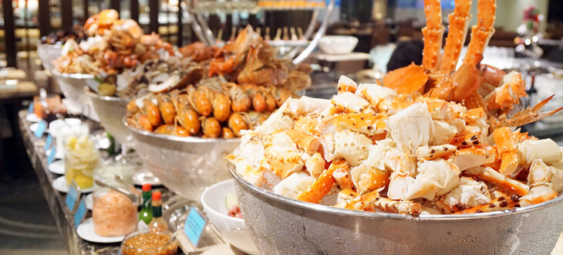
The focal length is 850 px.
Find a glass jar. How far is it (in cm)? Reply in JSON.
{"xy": [80, 161], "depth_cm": 231.4}
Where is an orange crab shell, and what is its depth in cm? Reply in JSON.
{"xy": [406, 79], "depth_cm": 141.9}
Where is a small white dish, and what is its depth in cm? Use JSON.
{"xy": [92, 236], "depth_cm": 186.8}
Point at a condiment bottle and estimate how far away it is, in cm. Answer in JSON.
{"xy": [146, 205], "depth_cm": 192.8}
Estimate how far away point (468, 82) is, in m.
1.380
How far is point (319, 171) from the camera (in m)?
1.267
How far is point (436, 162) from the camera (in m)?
1.191
